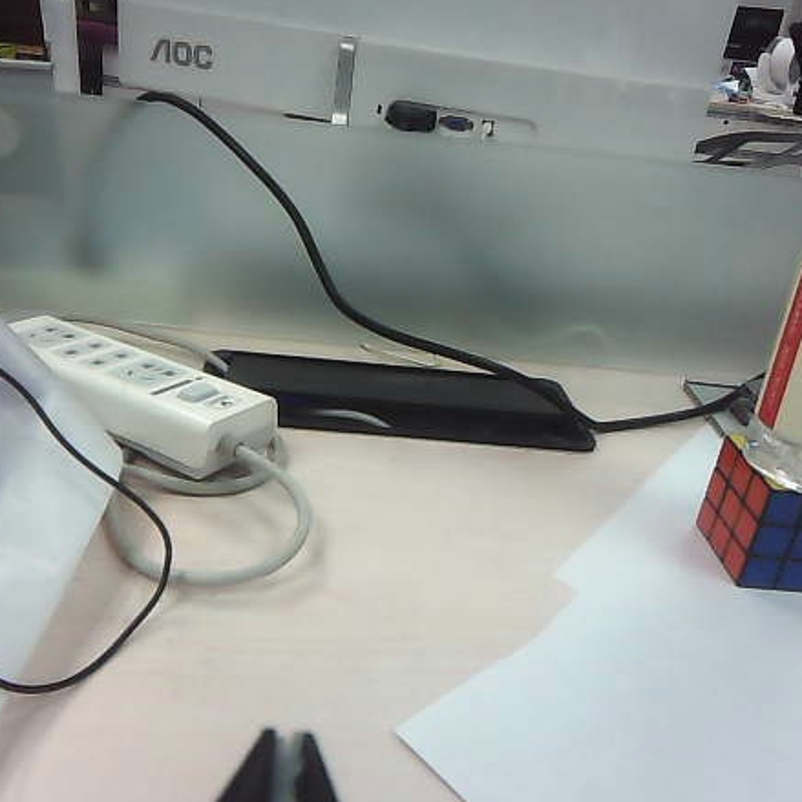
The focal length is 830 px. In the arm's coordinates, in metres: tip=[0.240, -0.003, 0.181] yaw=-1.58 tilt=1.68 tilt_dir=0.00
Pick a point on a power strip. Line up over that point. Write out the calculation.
Power strip: at (143, 393)
Going straight down, the gripper lands: below the image
Offset right in the image: about -0.106 m
Offset up in the image: about 0.337 m
Image right, in the arm's axes = (cos(yaw), sin(yaw)) = (cos(-1.58), sin(-1.58)) = (-0.009, -1.000)
Image up, in the arm's axes = (-sin(yaw), cos(yaw)) = (1.000, -0.009)
Move = offset right * image right + offset up * image up = -0.106 * (-0.009, -1.000) + 0.337 * (1.000, -0.009) = (0.338, 0.103) m
Goal = tip + move = (0.240, -0.003) + (0.338, 0.103) = (0.578, 0.100) m
Distance to move = sqrt(0.338^2 + 0.103^2) = 0.353 m
Lined up to begin with (within 0.02 m)? 0.353 >= 0.02, so no
